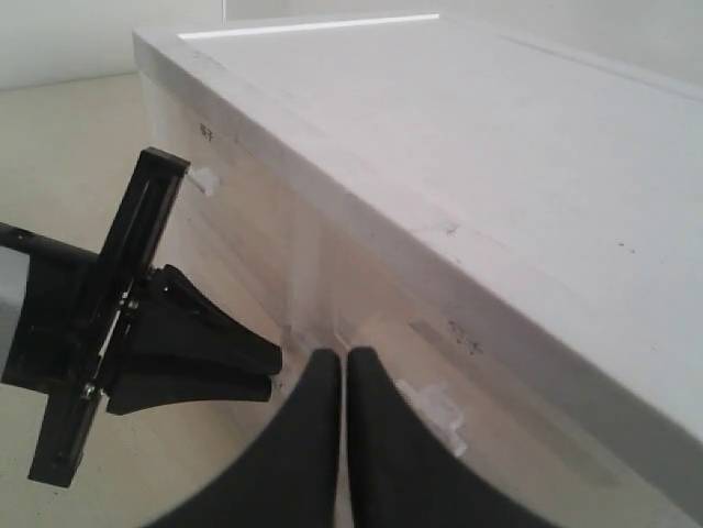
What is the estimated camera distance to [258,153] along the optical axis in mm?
227

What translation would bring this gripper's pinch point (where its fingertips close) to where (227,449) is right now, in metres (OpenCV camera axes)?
(-0.080, 0.107, 0.240)

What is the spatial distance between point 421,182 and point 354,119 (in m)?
0.06

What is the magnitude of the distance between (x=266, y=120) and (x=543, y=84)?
0.18 m

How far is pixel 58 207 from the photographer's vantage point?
569mm

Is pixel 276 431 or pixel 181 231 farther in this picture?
pixel 181 231

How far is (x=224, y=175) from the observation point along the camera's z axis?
276 millimetres

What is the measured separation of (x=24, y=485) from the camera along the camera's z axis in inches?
12.83

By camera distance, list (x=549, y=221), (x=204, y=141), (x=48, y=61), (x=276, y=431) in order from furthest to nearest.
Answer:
1. (x=48, y=61)
2. (x=204, y=141)
3. (x=549, y=221)
4. (x=276, y=431)

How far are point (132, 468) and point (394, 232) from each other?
0.27 m

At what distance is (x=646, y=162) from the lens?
24.0cm

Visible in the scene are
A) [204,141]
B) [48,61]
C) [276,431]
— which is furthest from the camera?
[48,61]

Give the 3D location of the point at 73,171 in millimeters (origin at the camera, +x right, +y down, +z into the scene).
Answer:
(-322, -78, 635)

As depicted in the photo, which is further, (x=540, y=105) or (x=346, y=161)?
(x=540, y=105)

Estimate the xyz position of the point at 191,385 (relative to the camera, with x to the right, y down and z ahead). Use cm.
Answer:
(-7.0, 6.5, 24.0)

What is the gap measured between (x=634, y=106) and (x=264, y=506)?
1.030ft

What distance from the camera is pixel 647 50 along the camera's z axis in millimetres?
485

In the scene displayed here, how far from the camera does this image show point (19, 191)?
22.96 inches

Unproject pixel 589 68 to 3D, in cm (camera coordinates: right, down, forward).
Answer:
(15.8, -11.2, 36.0)

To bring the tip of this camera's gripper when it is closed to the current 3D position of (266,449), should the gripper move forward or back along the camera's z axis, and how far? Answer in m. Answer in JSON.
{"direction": "back", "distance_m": 0.044}

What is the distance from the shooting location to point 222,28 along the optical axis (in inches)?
13.03

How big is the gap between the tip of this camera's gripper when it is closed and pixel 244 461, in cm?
4.9

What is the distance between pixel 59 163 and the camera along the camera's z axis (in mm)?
646

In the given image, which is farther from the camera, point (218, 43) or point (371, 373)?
point (218, 43)

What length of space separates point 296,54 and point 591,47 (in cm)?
34.2

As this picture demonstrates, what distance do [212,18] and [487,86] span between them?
2.537 feet

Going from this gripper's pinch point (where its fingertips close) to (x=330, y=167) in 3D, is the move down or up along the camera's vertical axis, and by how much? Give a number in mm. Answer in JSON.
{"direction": "up", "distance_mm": 58}
